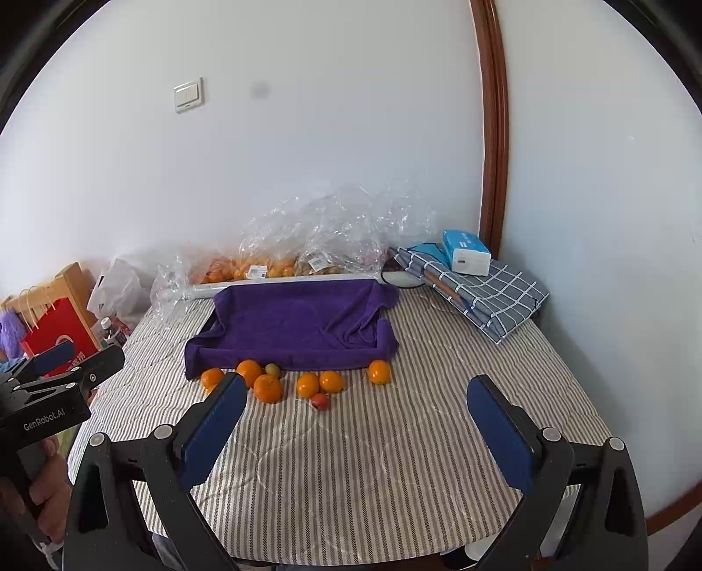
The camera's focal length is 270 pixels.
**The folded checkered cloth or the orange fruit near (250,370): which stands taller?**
the folded checkered cloth

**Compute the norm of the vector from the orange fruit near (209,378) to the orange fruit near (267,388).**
9.9 cm

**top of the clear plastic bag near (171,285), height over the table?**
12.2 cm

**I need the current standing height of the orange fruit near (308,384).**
2.4 cm

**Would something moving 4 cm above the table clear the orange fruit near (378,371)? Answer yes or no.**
yes

